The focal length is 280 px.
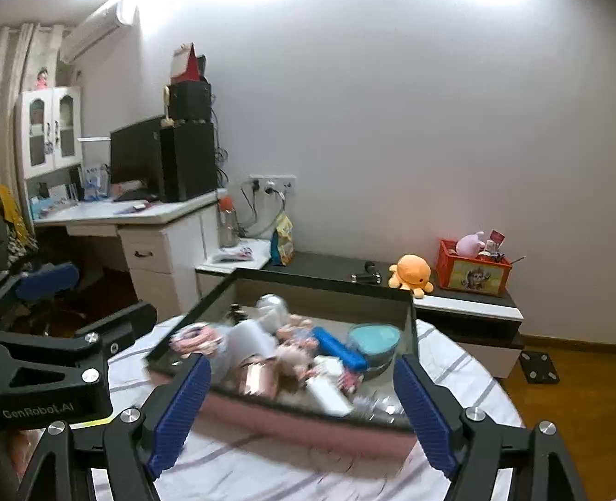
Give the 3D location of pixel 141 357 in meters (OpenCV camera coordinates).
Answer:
(-0.227, 0.139, 0.318)

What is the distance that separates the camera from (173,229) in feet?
3.501

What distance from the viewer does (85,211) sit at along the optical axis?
1.321 metres

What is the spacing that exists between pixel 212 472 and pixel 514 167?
1.508 metres

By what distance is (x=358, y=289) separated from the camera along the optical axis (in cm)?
40.9

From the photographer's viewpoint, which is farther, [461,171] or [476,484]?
[461,171]

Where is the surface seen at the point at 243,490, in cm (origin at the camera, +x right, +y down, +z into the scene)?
(-5.5, 20.1, 17.2)

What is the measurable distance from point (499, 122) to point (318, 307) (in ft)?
4.153

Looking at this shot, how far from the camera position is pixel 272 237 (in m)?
1.301

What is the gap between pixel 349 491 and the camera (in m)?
0.175

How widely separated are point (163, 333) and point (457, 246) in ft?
3.883

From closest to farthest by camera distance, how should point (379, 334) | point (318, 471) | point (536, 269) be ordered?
1. point (318, 471)
2. point (379, 334)
3. point (536, 269)

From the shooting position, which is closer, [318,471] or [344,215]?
[318,471]

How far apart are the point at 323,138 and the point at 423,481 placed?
4.309 ft

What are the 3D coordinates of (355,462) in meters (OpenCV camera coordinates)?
(0.046, 0.190, 0.203)

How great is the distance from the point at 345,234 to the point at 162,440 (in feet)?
4.495

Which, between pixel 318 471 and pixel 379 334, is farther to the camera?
pixel 379 334

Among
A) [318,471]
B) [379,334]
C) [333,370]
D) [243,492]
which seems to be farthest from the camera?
[379,334]

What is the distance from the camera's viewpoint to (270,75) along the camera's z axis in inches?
47.61

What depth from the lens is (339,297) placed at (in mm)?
416

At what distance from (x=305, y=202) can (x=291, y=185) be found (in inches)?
4.24

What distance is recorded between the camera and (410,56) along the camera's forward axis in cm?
102.0

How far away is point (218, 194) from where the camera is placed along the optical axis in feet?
4.533
